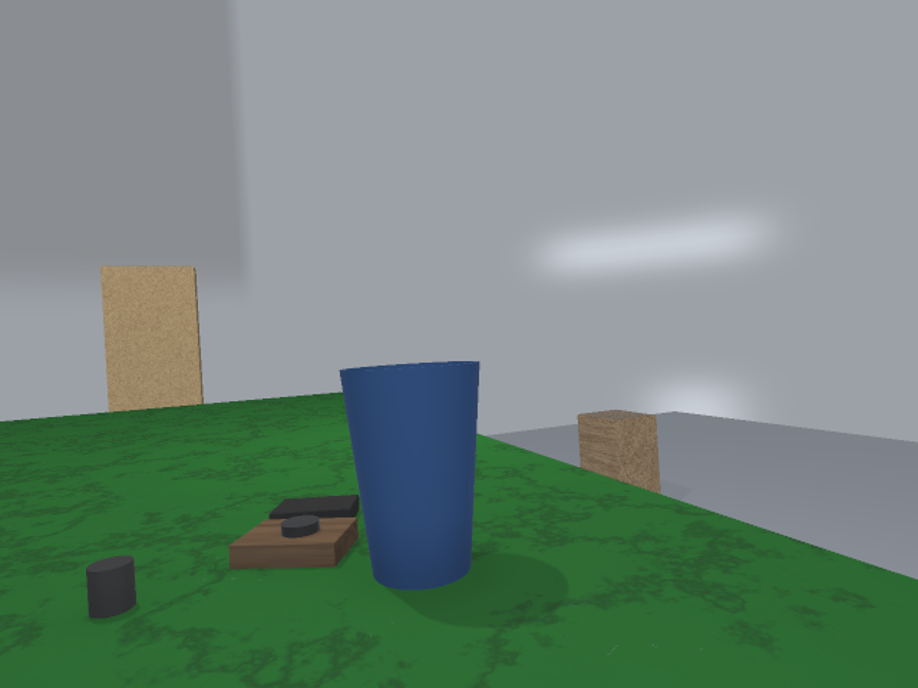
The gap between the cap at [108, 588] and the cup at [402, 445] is 5 inches.
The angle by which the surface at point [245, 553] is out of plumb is 0 deg.
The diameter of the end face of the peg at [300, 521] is 1 inch.
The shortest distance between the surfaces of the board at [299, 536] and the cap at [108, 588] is 2 inches.
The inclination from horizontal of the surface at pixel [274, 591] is 0 deg.
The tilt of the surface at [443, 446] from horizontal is 84 deg.
